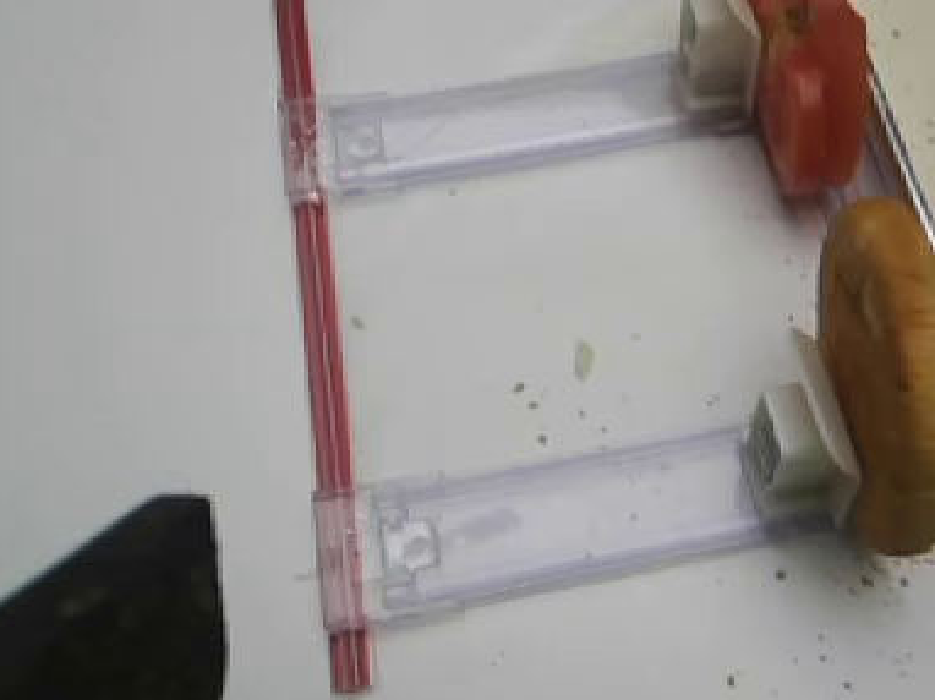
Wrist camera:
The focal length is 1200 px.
left/right shift for the red strip near x=314, y=236:
Left 3.3 inches.
the red strip near x=314, y=236 depth along approach from the gripper tips:
10.3 inches.
